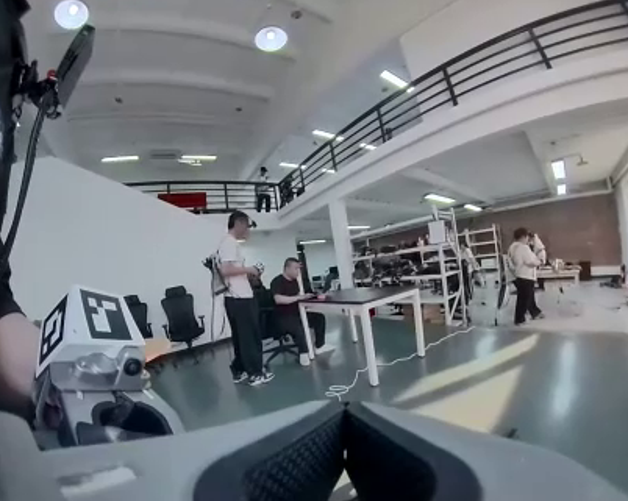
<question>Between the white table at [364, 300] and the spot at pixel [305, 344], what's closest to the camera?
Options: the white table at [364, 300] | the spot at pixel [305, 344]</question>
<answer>the white table at [364, 300]</answer>
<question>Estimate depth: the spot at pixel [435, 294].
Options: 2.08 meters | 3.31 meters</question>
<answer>3.31 meters</answer>
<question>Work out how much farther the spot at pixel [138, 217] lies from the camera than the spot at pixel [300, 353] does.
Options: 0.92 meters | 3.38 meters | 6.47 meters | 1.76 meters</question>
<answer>0.92 meters</answer>
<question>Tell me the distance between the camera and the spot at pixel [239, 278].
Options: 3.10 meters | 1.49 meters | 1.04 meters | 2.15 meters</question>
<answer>2.15 meters</answer>
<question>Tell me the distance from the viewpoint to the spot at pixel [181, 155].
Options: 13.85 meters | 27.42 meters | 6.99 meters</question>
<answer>6.99 meters</answer>
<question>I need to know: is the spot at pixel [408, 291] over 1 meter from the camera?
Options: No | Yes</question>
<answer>Yes</answer>
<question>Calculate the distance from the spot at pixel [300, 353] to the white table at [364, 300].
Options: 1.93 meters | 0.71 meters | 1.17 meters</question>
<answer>1.17 meters</answer>
